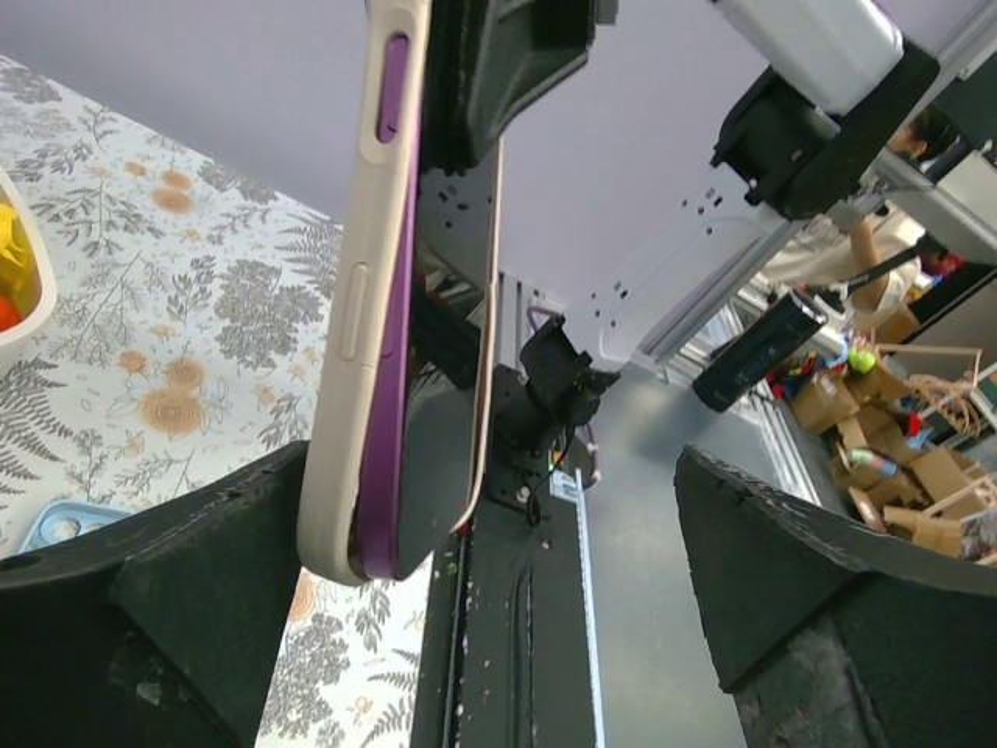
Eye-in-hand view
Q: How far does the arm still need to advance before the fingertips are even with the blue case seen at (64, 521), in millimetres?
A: 96mm
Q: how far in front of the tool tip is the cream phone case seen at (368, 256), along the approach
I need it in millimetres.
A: 6mm
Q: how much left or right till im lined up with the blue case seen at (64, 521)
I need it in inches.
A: 10.9in left
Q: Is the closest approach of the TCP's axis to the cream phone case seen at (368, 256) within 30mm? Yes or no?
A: No
